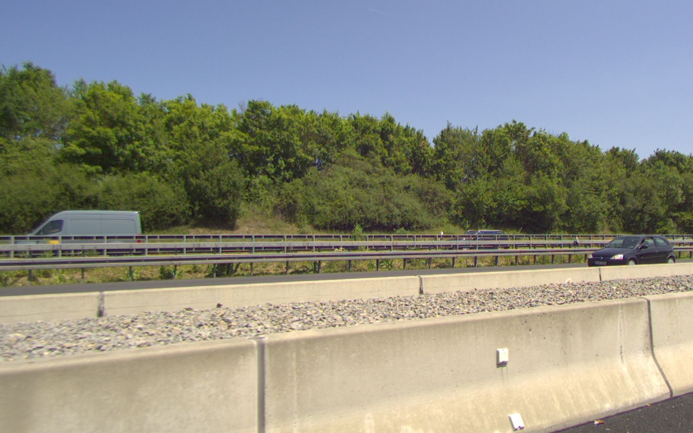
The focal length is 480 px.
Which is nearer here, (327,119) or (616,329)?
(616,329)

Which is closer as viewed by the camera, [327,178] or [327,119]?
[327,178]

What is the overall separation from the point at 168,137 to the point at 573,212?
43.9 meters

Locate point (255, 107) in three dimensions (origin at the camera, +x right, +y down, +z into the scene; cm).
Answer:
(-789, -930, 4385)

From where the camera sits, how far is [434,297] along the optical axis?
5.46 metres

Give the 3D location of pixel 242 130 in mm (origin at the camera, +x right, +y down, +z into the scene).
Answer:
(-9038, -7325, 43951)

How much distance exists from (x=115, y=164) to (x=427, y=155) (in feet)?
100.0

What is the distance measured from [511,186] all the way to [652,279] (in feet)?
149

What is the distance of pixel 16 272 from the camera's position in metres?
17.2

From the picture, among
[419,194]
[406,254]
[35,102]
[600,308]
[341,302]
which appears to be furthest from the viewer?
[419,194]

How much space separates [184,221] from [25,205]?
9657 mm

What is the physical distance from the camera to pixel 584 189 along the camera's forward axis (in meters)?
55.3

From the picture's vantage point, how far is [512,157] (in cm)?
5286

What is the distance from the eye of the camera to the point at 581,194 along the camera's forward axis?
5521 centimetres

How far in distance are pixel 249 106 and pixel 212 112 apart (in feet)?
10.4

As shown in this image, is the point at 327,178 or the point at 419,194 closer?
the point at 327,178

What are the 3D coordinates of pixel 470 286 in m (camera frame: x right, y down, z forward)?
(1.66, 0.90, 6.27)

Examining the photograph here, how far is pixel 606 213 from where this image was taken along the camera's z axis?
59.8 m

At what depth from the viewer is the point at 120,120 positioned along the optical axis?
125ft

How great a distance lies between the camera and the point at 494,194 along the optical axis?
49992 mm

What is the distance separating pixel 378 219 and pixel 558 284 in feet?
125

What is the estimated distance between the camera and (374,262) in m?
20.8

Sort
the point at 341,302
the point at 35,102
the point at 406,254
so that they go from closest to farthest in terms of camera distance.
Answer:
the point at 341,302 → the point at 406,254 → the point at 35,102
